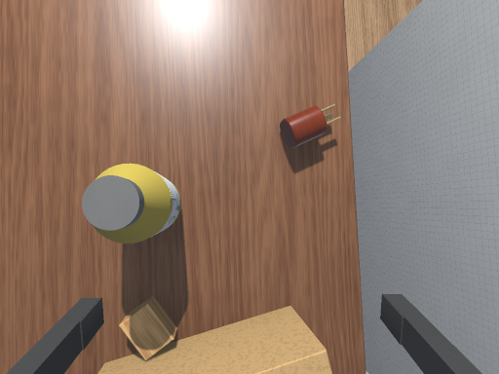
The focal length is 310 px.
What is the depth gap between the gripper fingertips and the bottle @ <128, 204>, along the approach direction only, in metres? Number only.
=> 0.057
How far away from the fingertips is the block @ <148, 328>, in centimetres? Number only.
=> 17.6
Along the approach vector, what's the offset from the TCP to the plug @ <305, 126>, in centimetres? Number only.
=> 17.2
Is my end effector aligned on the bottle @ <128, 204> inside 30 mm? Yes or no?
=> no
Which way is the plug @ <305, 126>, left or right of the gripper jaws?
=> right
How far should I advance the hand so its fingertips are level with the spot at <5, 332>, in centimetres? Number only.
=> 13.9
